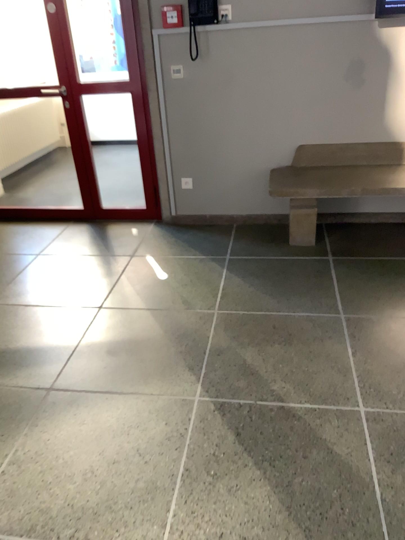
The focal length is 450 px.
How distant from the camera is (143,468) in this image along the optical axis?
169 centimetres

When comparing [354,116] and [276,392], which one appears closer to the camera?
[276,392]

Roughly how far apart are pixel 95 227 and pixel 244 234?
4.17 feet

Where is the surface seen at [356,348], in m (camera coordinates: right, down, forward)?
(0.75, 0.39, 2.23)

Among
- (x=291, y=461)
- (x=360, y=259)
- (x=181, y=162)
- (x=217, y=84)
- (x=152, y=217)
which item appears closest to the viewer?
(x=291, y=461)

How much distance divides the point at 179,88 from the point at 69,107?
2.94ft

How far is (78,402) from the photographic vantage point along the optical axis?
2.01m

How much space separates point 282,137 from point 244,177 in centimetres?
41

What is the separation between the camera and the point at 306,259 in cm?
307

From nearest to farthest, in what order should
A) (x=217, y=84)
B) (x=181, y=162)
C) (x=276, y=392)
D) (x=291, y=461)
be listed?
(x=291, y=461) < (x=276, y=392) < (x=217, y=84) < (x=181, y=162)

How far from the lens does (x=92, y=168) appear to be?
3881mm

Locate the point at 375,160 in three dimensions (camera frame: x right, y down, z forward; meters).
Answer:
(1.23, -0.78, 3.26)

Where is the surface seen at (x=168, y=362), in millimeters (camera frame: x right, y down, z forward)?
(-169, 462, 2223)

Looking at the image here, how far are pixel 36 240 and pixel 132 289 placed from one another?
48.7 inches

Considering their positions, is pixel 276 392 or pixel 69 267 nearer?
pixel 276 392

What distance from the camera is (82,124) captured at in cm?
360

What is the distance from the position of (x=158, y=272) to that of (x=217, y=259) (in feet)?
1.38

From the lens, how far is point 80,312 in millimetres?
2660

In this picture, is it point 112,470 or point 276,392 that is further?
point 276,392

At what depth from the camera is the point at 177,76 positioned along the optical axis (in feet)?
10.6

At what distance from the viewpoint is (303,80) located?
3125 millimetres

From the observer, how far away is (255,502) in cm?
155

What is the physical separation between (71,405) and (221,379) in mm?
676
